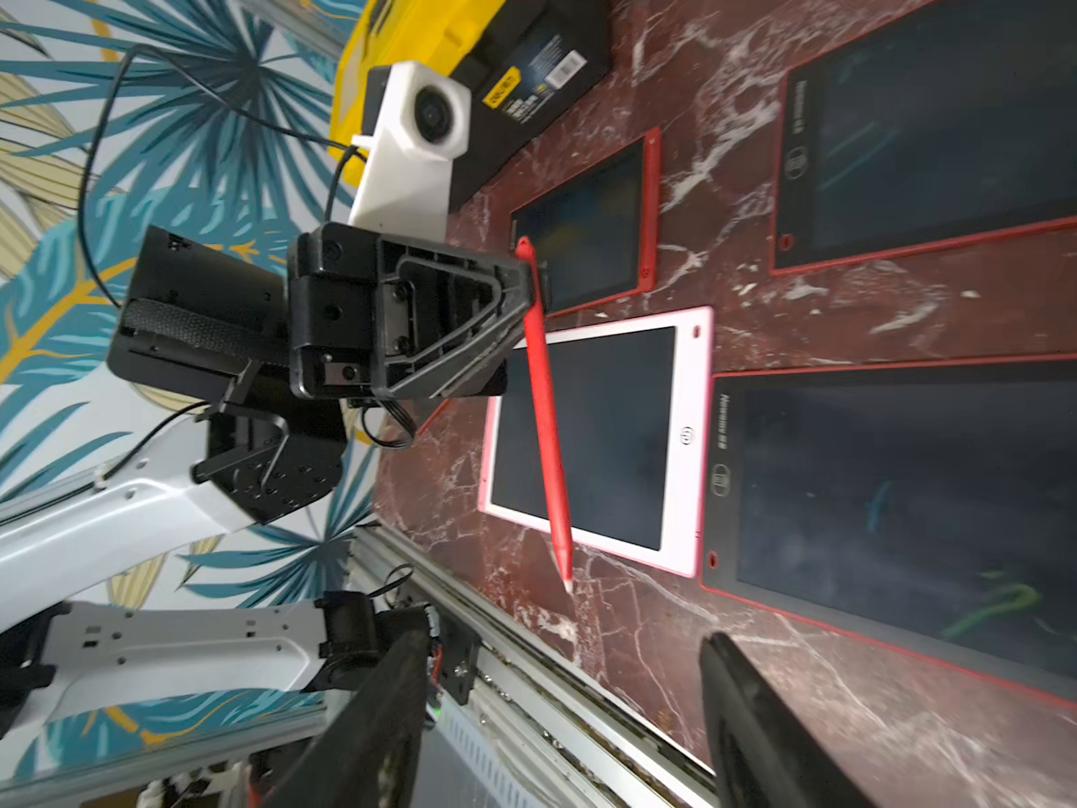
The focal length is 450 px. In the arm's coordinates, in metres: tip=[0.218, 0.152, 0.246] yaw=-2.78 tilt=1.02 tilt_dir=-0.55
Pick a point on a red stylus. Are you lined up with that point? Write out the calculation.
Red stylus: at (534, 324)
Where the gripper would land if it went straight down: (860, 582)
Error right in the image ~ -0.039 m
Error up in the image ~ 0.091 m
Image right, in the arm's axes = (cos(yaw), sin(yaw)) = (cos(-2.78), sin(-2.78)) = (-0.935, -0.354)
Image up, in the arm's axes = (-sin(yaw), cos(yaw)) = (0.354, -0.935)
Move = error right * image right + error up * image up = -0.039 * (-0.935, -0.354) + 0.091 * (0.354, -0.935) = (0.069, -0.071) m
Target = tip + move = (0.218, 0.152) + (0.069, -0.071) = (0.287, 0.081) m
Distance to move = sqrt(0.069**2 + (-0.071)**2) = 0.099 m
Lined up (within 0.02 m)? 0.099 >= 0.02, so no
